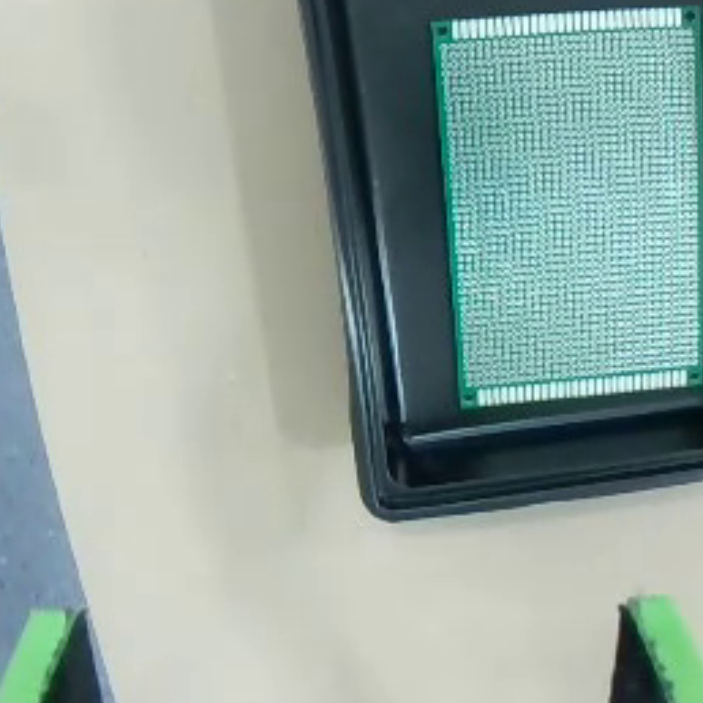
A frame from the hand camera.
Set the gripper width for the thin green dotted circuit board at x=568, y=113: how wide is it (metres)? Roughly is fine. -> approximately 0.08 m
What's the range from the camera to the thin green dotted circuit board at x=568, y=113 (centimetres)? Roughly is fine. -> approximately 28 cm
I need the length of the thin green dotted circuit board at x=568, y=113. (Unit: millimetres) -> approximately 120 mm
